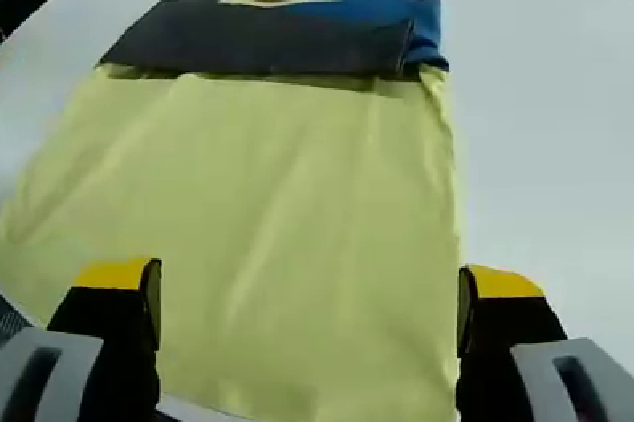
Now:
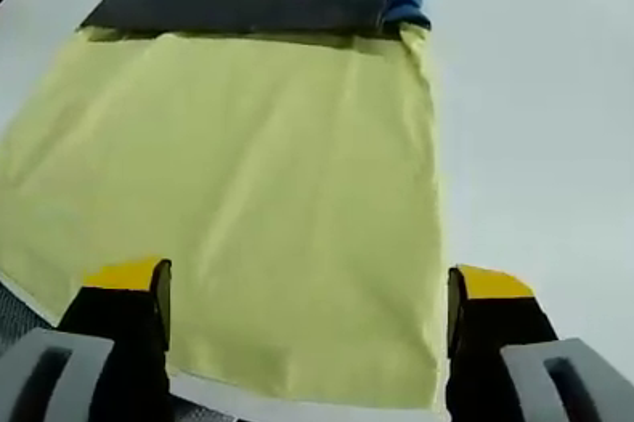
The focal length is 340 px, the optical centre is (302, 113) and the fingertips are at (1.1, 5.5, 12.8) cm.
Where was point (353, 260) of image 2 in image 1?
[377, 303]
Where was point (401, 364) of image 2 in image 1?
[422, 400]
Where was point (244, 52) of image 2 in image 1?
[265, 94]
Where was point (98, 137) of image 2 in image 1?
[120, 176]
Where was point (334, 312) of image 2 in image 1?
[358, 351]
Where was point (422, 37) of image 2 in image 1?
[442, 79]
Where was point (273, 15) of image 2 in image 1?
[293, 56]
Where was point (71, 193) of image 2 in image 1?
[94, 231]
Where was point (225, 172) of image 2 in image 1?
[250, 217]
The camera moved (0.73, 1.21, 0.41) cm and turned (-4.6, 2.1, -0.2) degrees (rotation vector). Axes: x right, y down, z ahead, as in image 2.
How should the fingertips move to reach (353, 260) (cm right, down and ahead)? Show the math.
Match in image 1: (377, 303)
Lens distortion: too large to triangulate
Estimated depth ≈ 15.8 cm
Right of the camera ≈ 2.6 cm
Down from the camera ≈ 7.4 cm
Offset = (right, down, depth) - fingertips = (2.6, 7.4, 15.8) - (1.1, 5.5, 12.8) = (1.5, 1.9, 3.0) cm
Between the fingers? no
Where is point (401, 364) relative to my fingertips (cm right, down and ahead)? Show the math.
Match in image 1: (422, 400)
Lens distortion: too large to triangulate
Estimated depth ≈ 12.2 cm
Right of the camera ≈ 4.7 cm
Down from the camera ≈ 11.8 cm
Offset = (right, down, depth) - fingertips = (4.7, 11.8, 12.2) - (1.1, 5.5, 12.8) = (3.6, 6.3, -0.6) cm
Between the fingers? no
